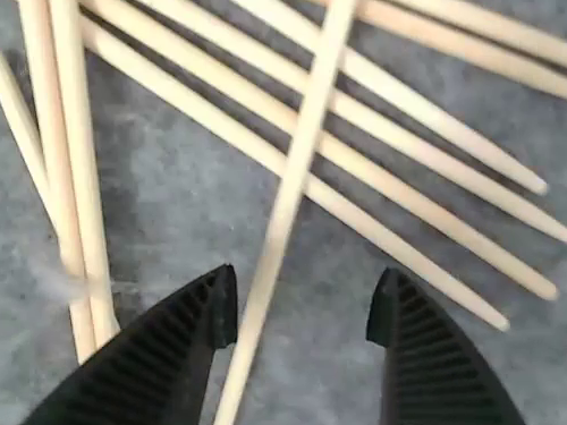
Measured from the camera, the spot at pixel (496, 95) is 15 cm away.
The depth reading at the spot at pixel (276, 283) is 16 cm.
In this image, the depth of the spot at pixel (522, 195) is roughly 16 cm.
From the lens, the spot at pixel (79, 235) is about 14 cm away.
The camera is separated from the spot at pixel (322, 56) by 13 cm.
